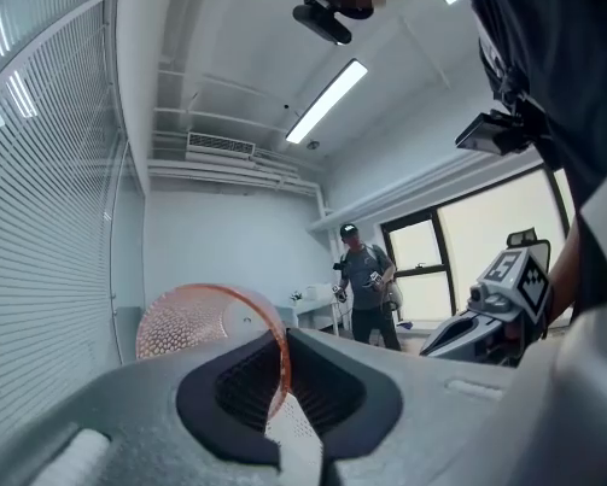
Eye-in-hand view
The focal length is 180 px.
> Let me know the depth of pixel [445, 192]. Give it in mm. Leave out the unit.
2209
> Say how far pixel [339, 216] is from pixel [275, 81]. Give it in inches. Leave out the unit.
83.8
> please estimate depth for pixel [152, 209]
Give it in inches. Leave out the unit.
79.2
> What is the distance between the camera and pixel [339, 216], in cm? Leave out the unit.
293.2
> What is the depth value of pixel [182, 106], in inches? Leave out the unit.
65.3
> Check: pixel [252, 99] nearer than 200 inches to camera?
Yes.
